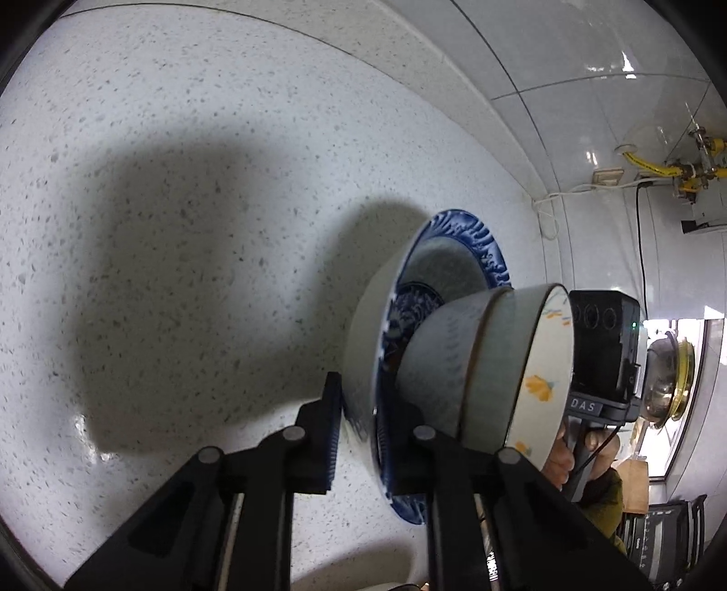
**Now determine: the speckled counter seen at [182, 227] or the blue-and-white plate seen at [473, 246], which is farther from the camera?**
the blue-and-white plate

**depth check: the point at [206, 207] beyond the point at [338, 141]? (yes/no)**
no

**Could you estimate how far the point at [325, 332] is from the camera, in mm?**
136 mm

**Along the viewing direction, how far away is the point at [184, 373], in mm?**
88 mm

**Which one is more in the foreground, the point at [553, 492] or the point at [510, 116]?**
the point at [553, 492]

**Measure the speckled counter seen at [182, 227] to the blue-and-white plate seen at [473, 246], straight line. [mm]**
163 mm

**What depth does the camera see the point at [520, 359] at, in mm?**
87 mm

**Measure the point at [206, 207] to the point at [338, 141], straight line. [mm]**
90 mm

